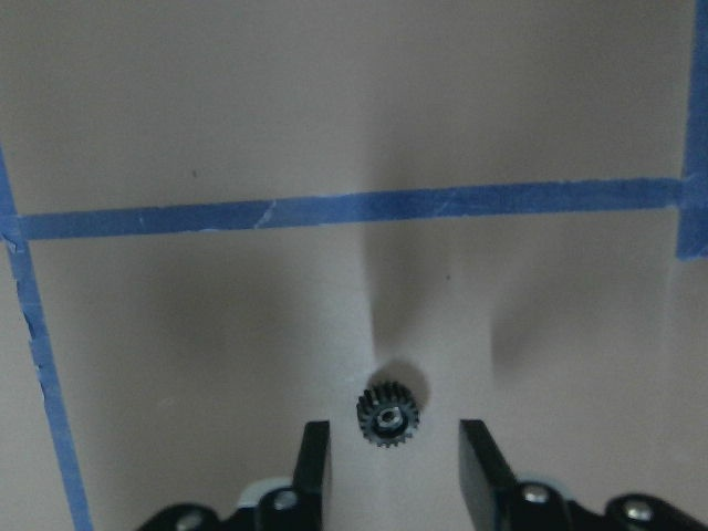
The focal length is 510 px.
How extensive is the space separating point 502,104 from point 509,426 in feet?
0.37

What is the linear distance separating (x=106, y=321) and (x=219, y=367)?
0.158ft

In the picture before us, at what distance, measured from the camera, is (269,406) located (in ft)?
0.66

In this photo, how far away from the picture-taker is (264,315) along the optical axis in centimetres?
19.1

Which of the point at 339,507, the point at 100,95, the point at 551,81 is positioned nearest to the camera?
the point at 551,81

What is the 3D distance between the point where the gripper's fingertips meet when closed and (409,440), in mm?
38

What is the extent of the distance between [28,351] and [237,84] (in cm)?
14.1

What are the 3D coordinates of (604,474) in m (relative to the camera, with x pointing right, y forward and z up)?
(0.091, 0.187, -0.076)

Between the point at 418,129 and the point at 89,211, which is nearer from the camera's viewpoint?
the point at 418,129

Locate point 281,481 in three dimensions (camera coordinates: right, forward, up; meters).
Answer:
(-0.029, 0.202, -0.085)

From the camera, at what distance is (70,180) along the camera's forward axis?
0.19 meters

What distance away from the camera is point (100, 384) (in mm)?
210

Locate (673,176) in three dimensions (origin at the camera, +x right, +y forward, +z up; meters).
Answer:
(0.098, 0.159, 0.028)

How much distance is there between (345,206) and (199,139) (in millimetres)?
56

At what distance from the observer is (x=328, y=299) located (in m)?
0.19

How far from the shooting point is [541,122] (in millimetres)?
160

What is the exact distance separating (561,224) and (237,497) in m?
0.17

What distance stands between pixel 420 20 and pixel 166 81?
8.7 centimetres

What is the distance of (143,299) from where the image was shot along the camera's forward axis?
0.646 feet

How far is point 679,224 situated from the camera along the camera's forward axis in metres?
0.16

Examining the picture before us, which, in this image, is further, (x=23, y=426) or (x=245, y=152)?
(x=23, y=426)

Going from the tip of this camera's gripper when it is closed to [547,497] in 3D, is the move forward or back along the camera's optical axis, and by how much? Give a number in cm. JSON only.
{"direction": "back", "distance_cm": 5.0}

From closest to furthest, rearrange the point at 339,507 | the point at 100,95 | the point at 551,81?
the point at 551,81 < the point at 100,95 < the point at 339,507

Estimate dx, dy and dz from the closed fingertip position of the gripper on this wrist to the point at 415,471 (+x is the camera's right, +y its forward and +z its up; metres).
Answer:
(0.011, 0.038, -0.022)

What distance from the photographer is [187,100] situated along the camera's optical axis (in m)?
0.17

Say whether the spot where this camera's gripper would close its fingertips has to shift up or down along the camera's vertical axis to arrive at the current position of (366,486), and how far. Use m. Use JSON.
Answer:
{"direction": "down", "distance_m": 0.030}

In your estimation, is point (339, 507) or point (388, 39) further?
point (339, 507)
